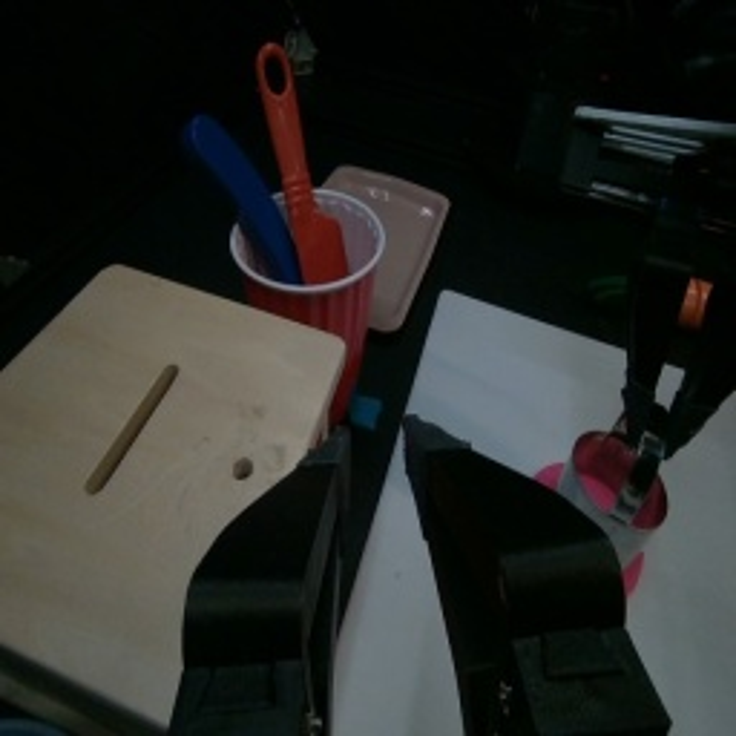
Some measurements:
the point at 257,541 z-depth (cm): 8.1
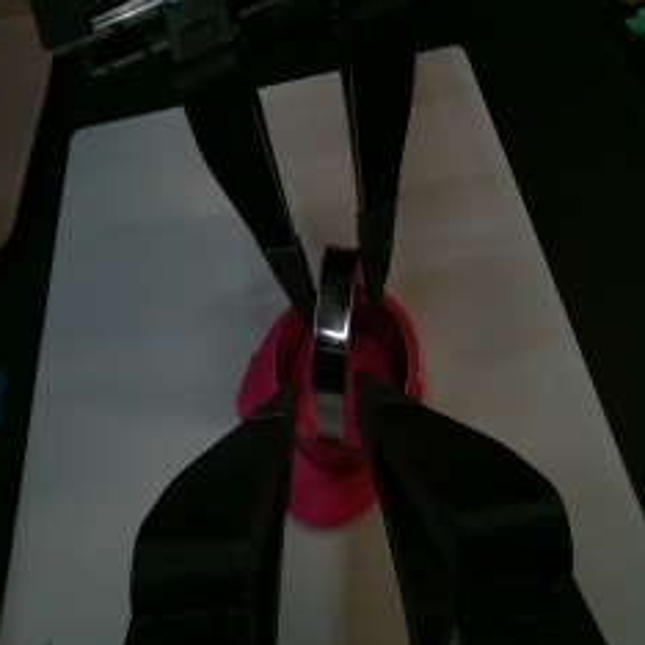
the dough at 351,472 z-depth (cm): 17.9
